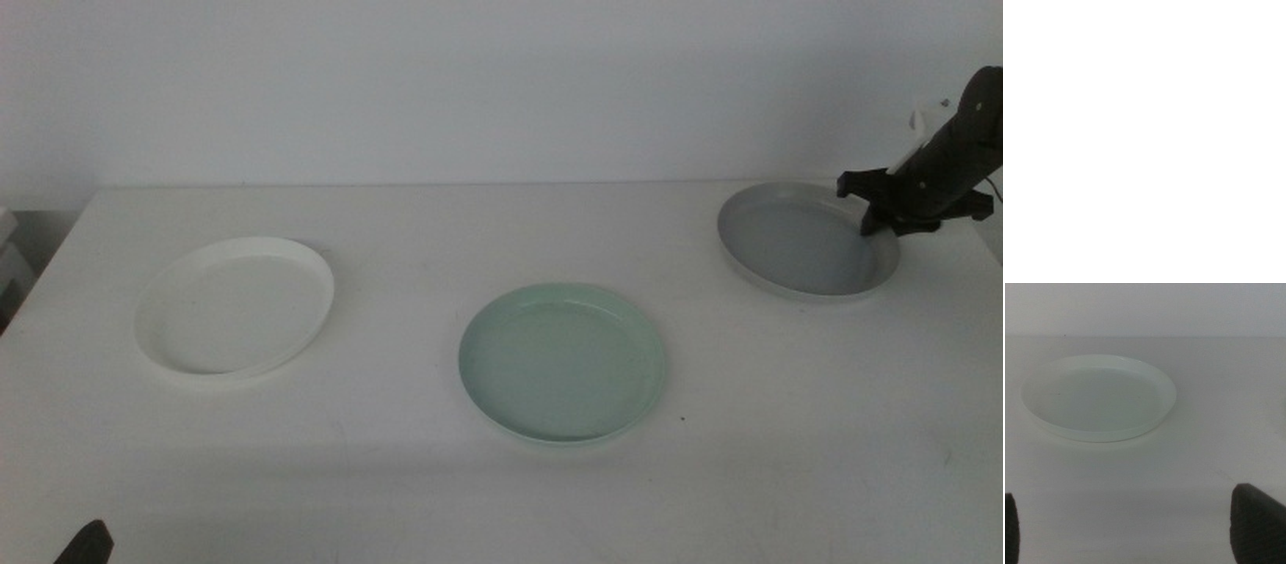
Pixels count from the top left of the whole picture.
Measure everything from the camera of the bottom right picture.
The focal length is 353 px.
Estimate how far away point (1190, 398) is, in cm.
44.8
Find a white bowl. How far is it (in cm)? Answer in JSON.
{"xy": [1098, 396], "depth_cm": 43.9}
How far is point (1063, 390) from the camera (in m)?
0.45
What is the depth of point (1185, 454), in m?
0.36
